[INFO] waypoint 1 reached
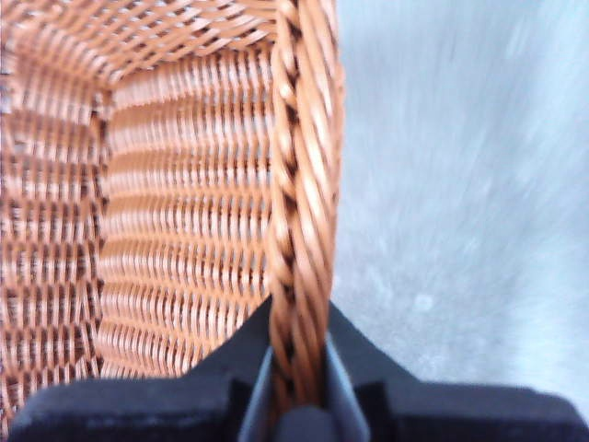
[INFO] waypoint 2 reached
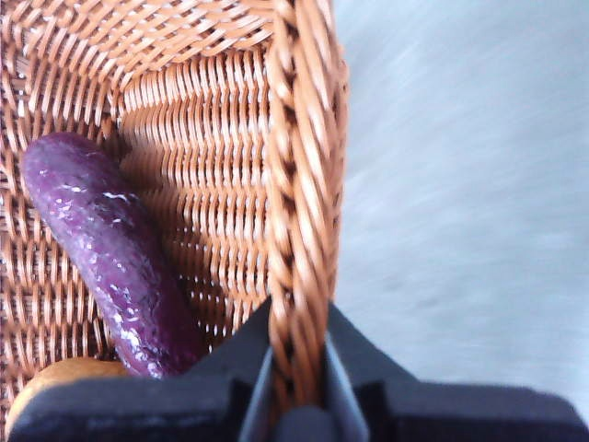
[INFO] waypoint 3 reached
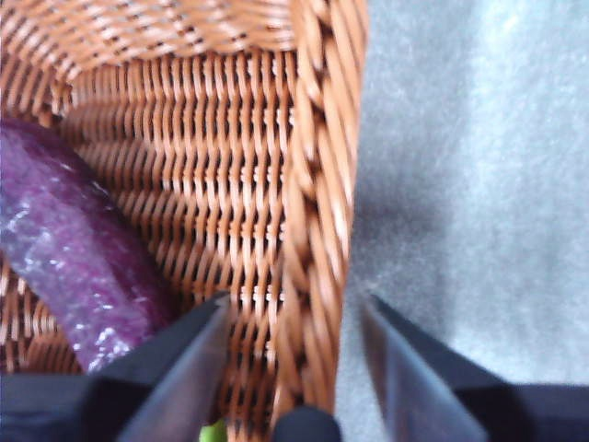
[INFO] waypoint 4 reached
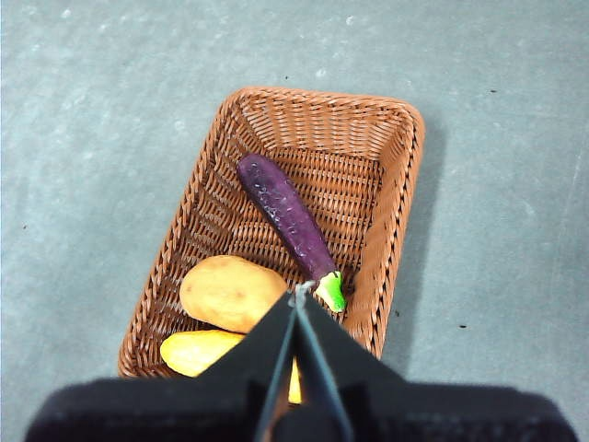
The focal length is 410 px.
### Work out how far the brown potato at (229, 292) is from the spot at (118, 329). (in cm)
14.8

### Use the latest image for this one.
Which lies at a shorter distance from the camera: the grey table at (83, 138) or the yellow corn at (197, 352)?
yellow corn

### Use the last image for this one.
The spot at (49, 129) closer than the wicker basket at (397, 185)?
no

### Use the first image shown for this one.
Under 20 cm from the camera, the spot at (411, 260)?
no

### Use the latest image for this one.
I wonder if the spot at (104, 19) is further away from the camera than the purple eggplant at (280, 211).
yes

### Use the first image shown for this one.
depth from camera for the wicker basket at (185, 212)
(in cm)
22.5

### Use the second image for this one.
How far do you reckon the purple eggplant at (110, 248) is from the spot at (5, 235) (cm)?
7.5

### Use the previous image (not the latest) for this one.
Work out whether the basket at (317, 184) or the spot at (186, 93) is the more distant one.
spot at (186, 93)

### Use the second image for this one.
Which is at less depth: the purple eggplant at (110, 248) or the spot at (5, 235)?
purple eggplant at (110, 248)

